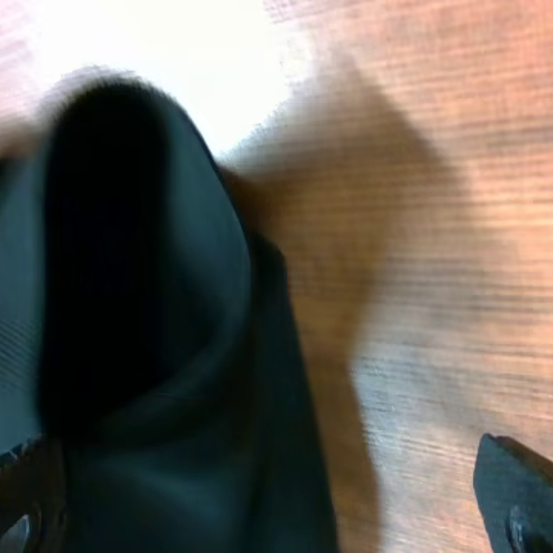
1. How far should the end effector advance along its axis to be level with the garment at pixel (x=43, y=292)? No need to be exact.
About 2 cm.
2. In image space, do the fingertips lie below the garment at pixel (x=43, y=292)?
Yes.
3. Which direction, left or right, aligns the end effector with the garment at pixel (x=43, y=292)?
Left.
